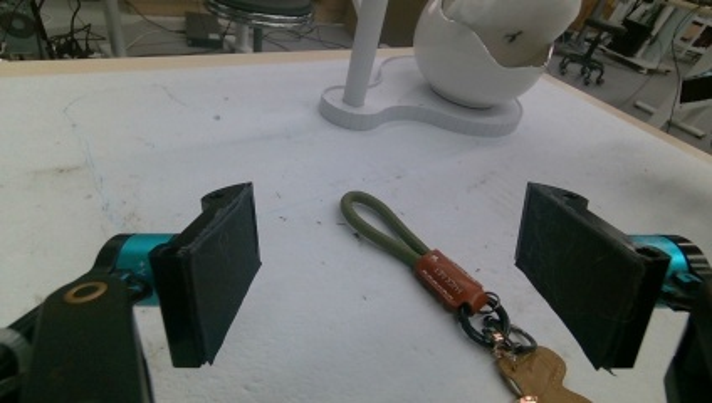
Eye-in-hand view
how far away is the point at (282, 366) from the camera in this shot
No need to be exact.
6 inches
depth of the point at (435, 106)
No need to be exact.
14 inches
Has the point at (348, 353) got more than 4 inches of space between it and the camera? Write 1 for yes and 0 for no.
1
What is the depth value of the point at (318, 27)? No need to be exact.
101 inches
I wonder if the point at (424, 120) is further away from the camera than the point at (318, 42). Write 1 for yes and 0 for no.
0
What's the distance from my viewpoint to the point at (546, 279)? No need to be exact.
4 inches
